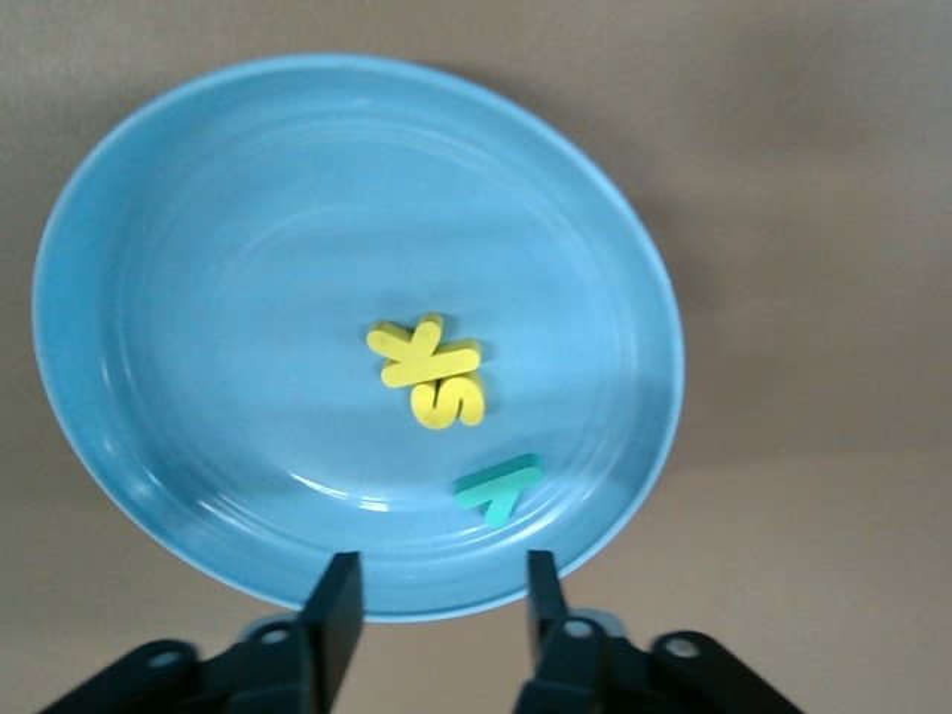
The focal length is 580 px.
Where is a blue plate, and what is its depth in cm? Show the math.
Pixel: (292, 201)
Edge pixels: (35, 283), (681, 389)
Apparent size = √((681 − 35)² + (389 − 283)²) = 655 px
True size ≈ 19.1 cm
Distance = focal length × true size / apparent size = 580 × 19.1 / 655 = 16.9 cm
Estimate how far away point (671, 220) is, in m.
0.175
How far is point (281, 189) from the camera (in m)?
0.166
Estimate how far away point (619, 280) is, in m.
0.170
